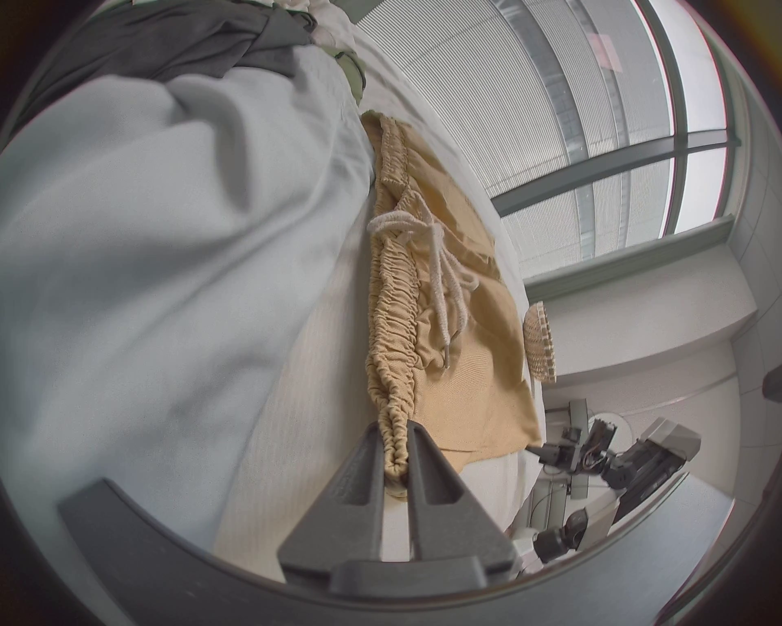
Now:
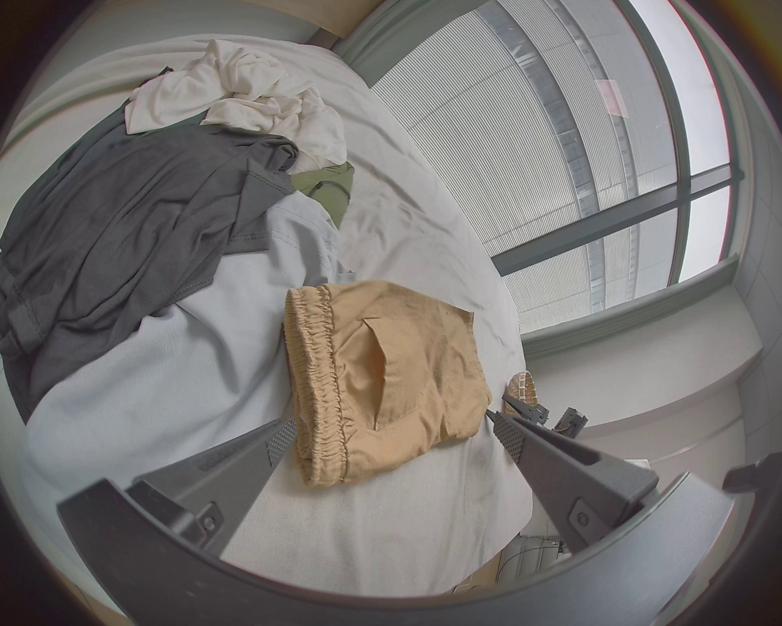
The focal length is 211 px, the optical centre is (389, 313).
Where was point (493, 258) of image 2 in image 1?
[490, 199]
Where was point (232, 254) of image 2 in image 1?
[249, 67]
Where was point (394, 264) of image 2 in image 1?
hidden
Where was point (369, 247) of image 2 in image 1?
hidden
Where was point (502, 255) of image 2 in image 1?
[498, 197]
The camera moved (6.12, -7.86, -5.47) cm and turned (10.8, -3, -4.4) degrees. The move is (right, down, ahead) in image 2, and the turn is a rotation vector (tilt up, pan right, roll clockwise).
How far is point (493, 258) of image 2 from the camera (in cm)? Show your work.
Same point in image 1: (490, 199)
Lens distortion: too large to triangulate
Depth ≈ 139.8 cm
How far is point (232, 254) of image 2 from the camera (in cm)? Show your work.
Same point in image 1: (249, 67)
Lens distortion: too large to triangulate
Depth ≈ 13.8 cm
